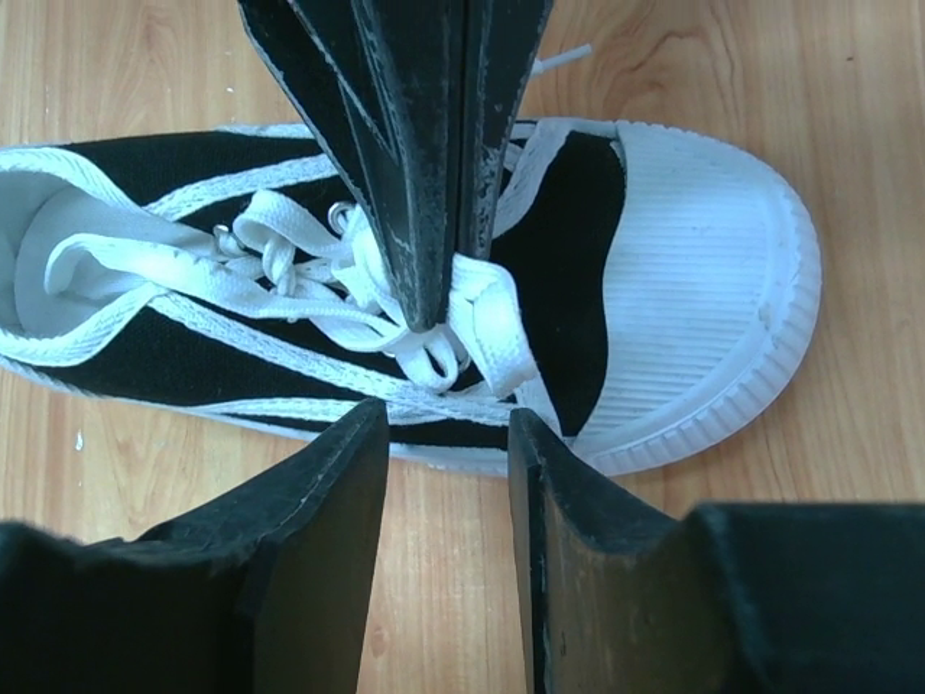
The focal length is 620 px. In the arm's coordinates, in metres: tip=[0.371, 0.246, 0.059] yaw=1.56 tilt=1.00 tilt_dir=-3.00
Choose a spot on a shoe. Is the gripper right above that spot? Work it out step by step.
Shoe: pixel (151, 268)
Going straight down, the gripper lands at: (449, 418)
Gap right in the picture ~ -0.064 m
Gap up in the picture ~ 0.035 m
Picture right, in the arm's axes = (cos(yaw), sin(yaw)) = (cos(1.56), sin(1.56)) = (0.011, 1.000)
Picture up, in the arm's axes = (-sin(yaw), cos(yaw)) = (-1.000, 0.011)
Move = gap right * picture right + gap up * picture up = -0.064 * (0.011, 1.000) + 0.035 * (-1.000, 0.011) = (-0.036, -0.064) m
New position = tip + move = (0.371, 0.246) + (-0.036, -0.064) = (0.335, 0.182) m
Distance to move = sqrt((-0.036)**2 + (-0.064)**2) = 0.073 m
Lined up (within 0.02 m)? 0.073 >= 0.02, so no
